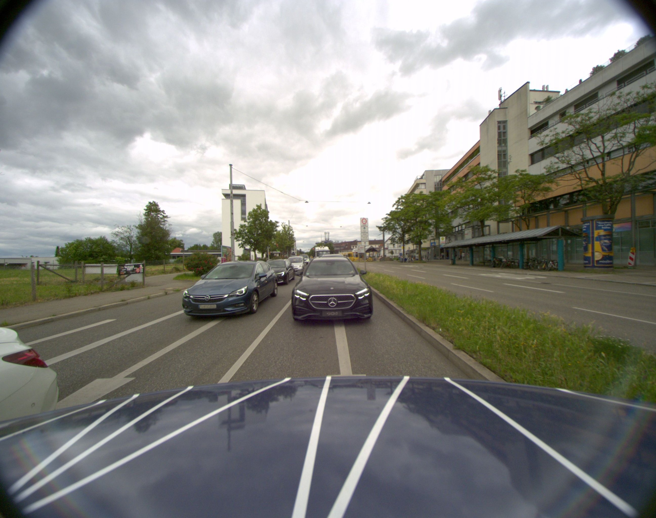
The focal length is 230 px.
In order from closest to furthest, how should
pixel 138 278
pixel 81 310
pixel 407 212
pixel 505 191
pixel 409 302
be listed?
pixel 409 302 → pixel 81 310 → pixel 138 278 → pixel 505 191 → pixel 407 212

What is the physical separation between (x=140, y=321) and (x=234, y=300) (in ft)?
10.3

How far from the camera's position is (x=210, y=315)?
5415 millimetres

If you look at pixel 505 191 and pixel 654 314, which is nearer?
pixel 654 314

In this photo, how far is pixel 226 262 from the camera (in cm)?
3193

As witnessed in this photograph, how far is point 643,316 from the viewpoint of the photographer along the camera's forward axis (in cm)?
658

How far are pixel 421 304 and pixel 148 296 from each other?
445 inches

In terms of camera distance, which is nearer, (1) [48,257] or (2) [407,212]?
(2) [407,212]

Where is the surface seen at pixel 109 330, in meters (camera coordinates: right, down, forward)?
(-5.41, 1.70, 5.66)

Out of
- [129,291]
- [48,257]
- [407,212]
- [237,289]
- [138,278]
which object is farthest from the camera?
[48,257]

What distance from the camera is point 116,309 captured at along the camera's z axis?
788 centimetres

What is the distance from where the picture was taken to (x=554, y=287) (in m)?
12.8

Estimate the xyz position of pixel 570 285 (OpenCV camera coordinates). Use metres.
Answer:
(14.07, 1.37, 13.46)

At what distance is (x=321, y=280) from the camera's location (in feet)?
21.3

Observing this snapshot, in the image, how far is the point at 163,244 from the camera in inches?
1979

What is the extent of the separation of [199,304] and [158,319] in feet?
6.47

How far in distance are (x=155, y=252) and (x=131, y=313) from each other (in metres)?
51.5

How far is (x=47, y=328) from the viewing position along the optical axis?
5903 mm

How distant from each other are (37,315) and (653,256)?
128ft

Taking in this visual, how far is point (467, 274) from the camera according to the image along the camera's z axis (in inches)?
820

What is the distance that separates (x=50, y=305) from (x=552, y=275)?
28191 millimetres

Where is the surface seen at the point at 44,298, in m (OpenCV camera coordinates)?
(-11.13, 1.43, 9.00)

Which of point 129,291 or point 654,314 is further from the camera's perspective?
point 129,291
